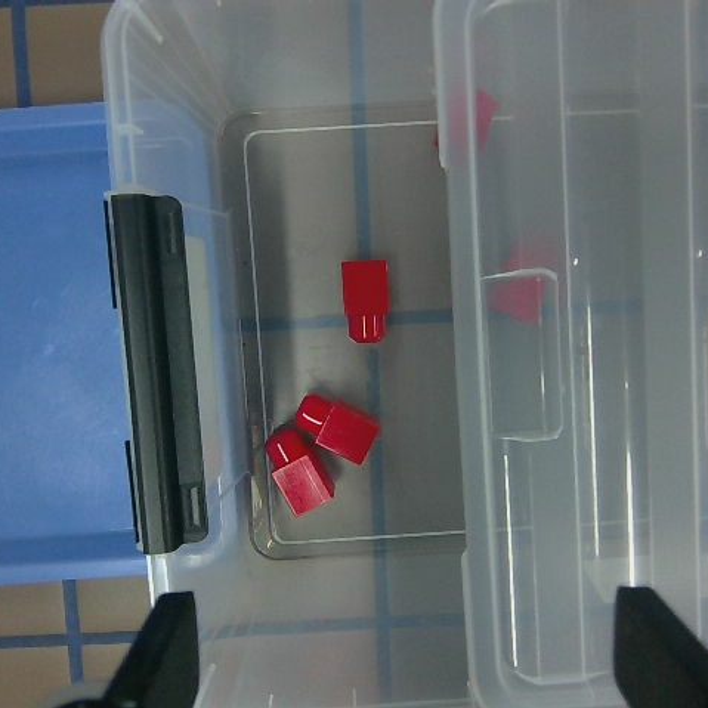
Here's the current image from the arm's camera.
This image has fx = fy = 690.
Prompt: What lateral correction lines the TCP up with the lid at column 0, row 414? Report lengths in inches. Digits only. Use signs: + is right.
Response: -10.7

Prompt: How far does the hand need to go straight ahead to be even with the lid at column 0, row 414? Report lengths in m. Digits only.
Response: 0.342

